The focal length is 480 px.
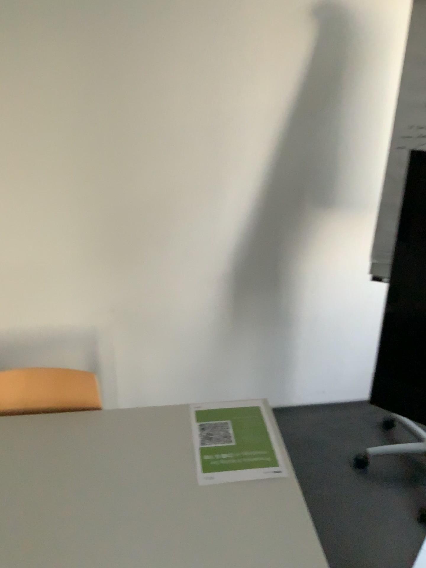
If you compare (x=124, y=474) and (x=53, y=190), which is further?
(x=53, y=190)

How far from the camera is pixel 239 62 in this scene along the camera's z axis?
1862 millimetres

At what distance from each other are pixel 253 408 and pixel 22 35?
153cm

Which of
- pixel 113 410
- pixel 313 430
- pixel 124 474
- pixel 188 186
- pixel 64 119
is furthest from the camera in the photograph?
pixel 313 430

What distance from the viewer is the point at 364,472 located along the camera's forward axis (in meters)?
2.08

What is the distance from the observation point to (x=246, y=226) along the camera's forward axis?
6.97 ft

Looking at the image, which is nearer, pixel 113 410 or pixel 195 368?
pixel 113 410

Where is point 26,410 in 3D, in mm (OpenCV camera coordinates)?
(-534, 382, 1369)

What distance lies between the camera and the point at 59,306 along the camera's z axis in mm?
2113

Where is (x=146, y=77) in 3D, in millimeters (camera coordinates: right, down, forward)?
(-252, -768, 1827)

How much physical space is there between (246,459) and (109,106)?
139 centimetres

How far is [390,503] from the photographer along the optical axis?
193 centimetres

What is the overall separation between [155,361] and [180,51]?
1363 mm

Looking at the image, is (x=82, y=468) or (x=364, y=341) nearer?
(x=82, y=468)

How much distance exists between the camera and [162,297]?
2.18m

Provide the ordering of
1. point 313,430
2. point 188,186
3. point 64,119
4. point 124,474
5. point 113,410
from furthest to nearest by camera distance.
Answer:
point 313,430, point 188,186, point 64,119, point 113,410, point 124,474

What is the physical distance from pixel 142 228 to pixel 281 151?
682 mm

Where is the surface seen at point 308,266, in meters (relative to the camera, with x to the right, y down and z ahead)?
(0.46, -0.05, 2.25)

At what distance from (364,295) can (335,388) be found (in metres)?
0.55

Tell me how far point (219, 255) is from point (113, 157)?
623mm

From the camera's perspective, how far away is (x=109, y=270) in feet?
6.85

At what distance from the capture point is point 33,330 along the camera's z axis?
7.01 ft

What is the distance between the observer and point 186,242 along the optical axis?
210 cm
